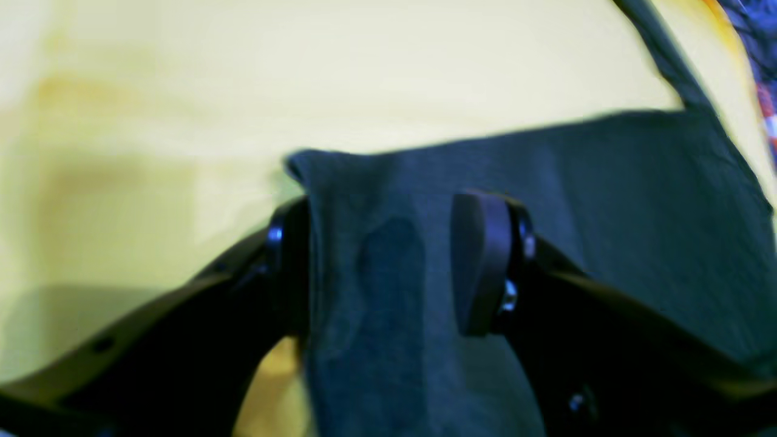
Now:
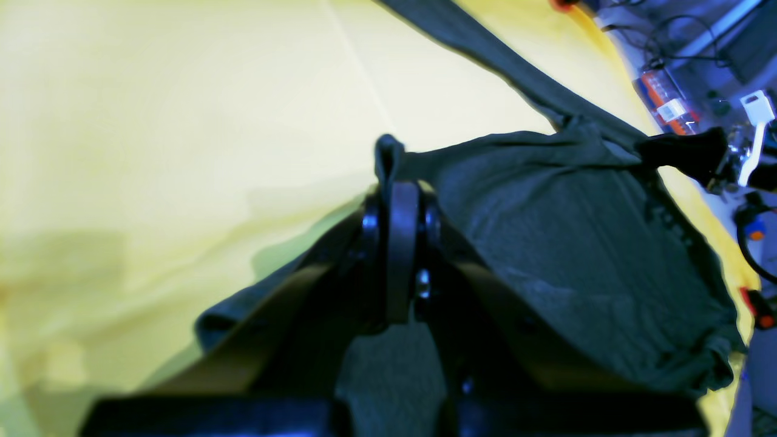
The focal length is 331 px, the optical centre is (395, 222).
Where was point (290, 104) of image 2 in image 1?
out of view
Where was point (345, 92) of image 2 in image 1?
out of view
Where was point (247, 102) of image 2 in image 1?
out of view
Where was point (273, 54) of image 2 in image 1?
out of view
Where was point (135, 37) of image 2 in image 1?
out of view
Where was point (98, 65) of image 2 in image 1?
out of view
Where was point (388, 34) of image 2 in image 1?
out of view
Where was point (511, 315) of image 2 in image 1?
on the gripper
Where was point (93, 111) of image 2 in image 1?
out of view
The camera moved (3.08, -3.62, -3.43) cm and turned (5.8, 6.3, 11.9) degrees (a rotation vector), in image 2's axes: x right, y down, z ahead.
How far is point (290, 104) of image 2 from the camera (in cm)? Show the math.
Same point in image 1: out of view, so can't triangulate
Depth by eye ≈ 20.8 cm
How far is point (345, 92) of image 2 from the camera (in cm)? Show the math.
Same point in image 1: out of view, so can't triangulate
Depth by eye ≈ 23.4 cm
